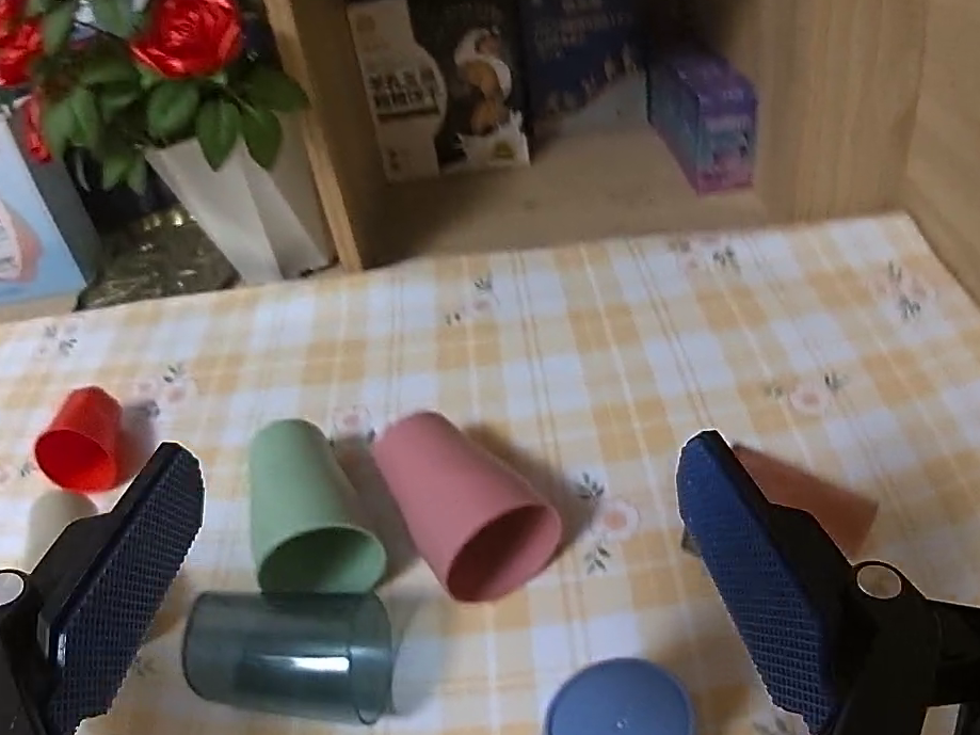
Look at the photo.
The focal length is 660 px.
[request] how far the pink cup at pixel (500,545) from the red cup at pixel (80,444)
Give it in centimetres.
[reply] 32.4
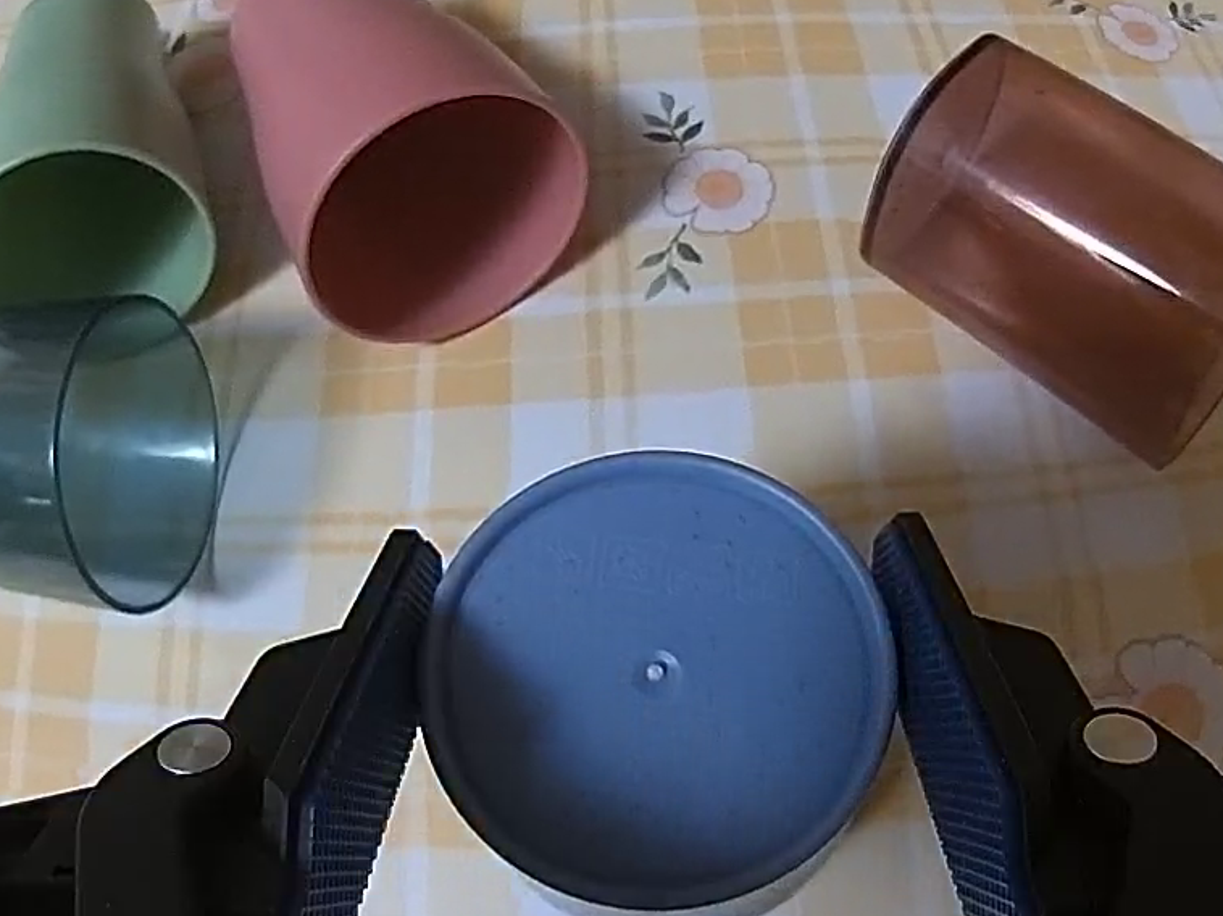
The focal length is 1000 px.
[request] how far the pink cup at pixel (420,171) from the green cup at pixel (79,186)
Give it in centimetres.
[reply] 10.4
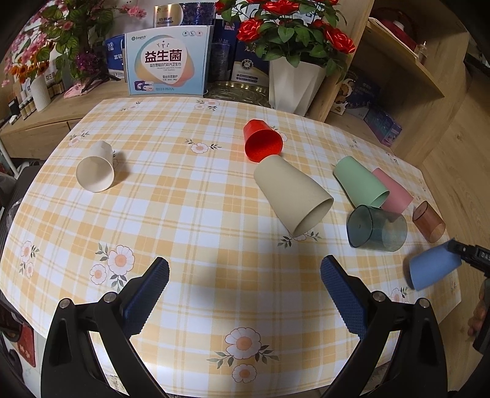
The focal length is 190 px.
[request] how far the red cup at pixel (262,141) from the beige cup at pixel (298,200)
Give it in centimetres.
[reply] 16.8
